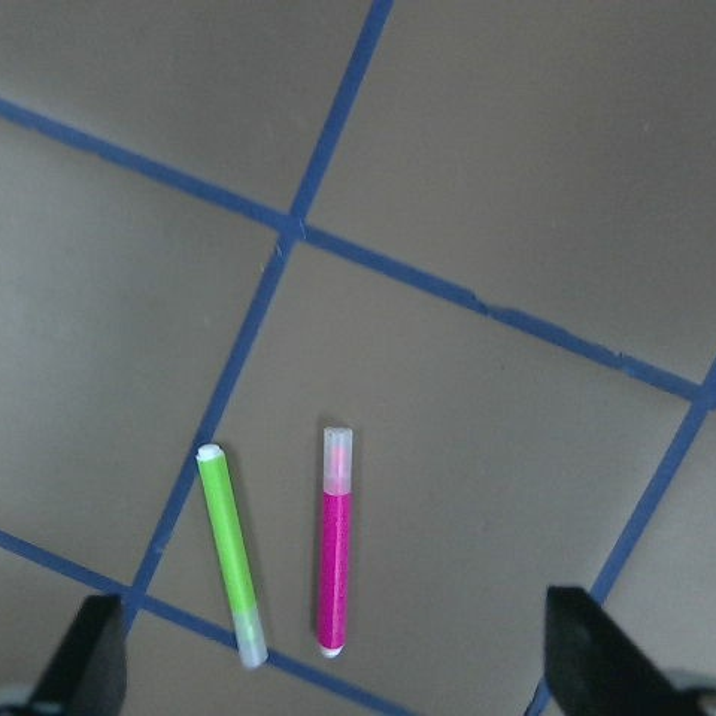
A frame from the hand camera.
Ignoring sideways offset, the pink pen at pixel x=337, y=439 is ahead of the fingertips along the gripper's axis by 23 cm.
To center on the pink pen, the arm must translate right.
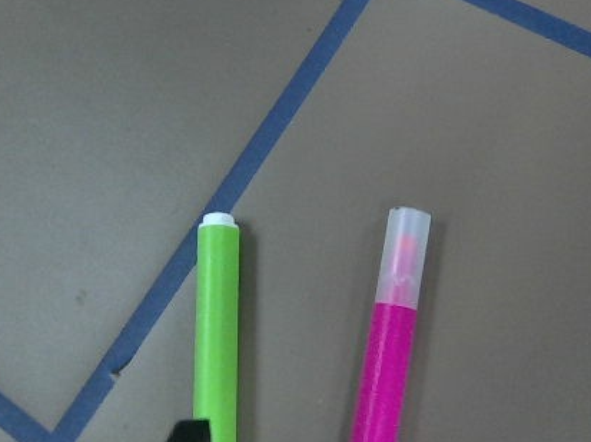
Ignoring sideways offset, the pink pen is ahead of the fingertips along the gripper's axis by 7 cm.
